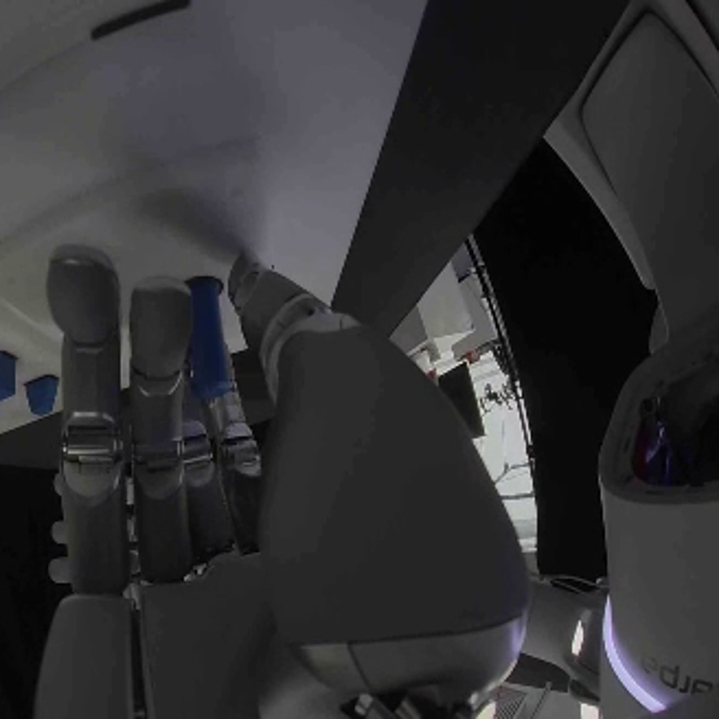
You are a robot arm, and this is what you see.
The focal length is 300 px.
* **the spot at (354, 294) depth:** 0.217 metres
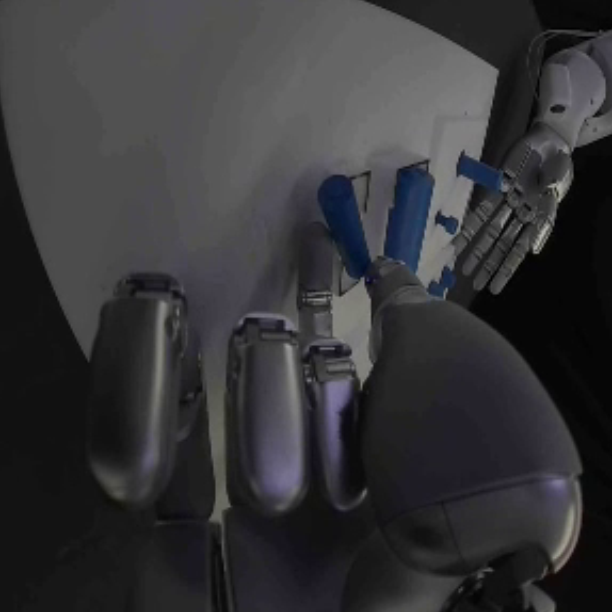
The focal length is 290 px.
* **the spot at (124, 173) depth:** 0.085 metres
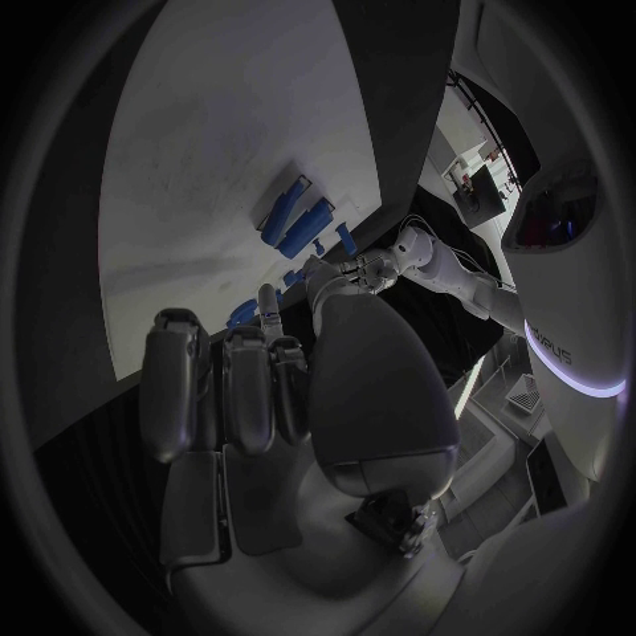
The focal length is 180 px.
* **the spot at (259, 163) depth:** 0.107 metres
